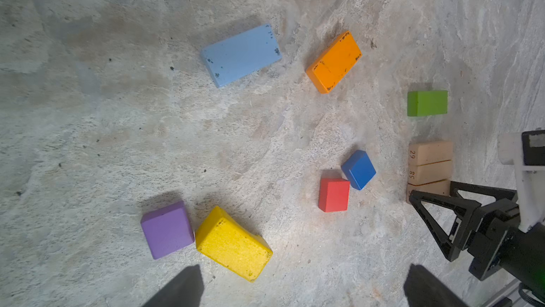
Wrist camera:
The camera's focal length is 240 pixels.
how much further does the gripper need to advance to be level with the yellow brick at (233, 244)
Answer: 7.5 cm.
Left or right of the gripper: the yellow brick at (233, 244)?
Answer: Left.
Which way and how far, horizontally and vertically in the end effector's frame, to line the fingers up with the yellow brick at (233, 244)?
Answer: 5.5 cm left and 6.6 cm down.
